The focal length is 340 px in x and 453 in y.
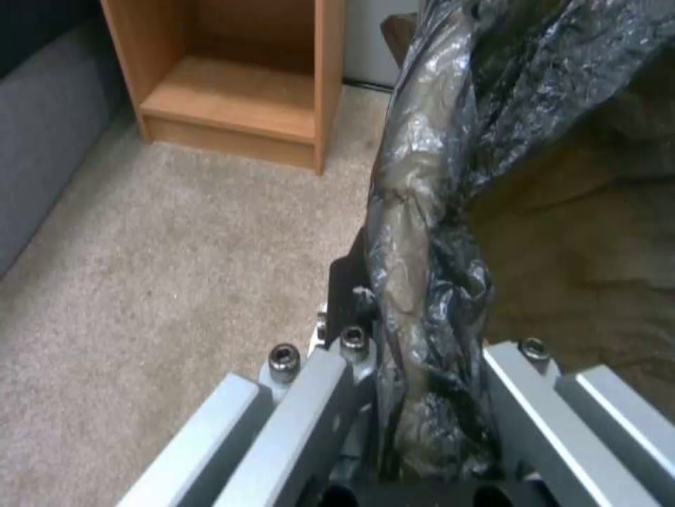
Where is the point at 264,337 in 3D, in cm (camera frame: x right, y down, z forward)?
(-10.3, 8.3, 48.4)

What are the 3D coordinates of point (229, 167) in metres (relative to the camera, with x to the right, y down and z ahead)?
(-0.215, -0.137, 0.678)

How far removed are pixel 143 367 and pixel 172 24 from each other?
1.846ft

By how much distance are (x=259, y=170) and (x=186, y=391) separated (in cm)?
36.2

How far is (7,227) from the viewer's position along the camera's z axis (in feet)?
1.652

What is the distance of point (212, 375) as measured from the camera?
1.476 ft

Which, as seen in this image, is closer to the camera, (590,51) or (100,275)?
(590,51)

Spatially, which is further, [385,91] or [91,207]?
[385,91]

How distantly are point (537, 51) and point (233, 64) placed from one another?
0.764 meters

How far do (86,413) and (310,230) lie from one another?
0.368m

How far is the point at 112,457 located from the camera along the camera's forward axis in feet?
1.279

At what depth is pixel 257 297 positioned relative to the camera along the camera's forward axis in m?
0.520

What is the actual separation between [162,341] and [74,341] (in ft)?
0.386

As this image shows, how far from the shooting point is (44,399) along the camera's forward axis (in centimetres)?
41.9

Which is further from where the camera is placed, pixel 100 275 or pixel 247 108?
pixel 247 108

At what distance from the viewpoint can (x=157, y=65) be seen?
69.0 centimetres

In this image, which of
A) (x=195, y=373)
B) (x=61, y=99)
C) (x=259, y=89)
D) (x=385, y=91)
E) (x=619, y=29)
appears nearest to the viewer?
(x=619, y=29)

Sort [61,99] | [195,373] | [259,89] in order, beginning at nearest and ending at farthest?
[195,373] < [61,99] < [259,89]

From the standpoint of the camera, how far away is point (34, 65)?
52.6cm

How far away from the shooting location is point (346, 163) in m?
0.713

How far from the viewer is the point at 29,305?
48.6cm

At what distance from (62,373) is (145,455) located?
0.154m

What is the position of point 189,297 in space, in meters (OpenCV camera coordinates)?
(-0.223, 0.043, 0.512)
